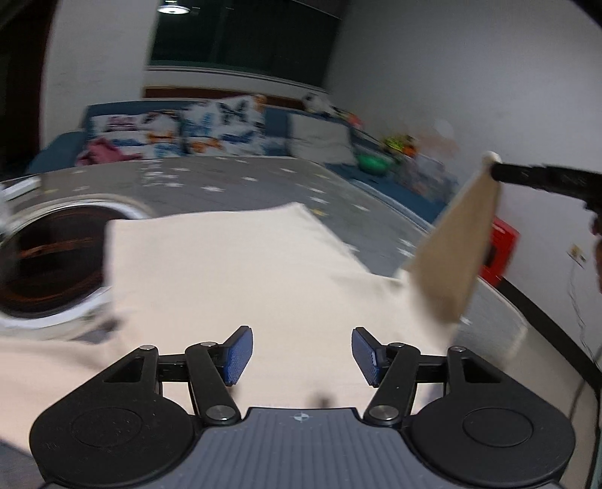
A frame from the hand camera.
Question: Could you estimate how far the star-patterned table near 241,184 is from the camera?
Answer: 499 mm

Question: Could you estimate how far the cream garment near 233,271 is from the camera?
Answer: 279 mm

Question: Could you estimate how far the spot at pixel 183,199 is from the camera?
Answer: 400 mm

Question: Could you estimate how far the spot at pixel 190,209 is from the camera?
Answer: 377 mm

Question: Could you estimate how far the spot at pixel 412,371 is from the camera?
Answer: 82 mm

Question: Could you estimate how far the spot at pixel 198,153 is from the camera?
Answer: 1630 mm

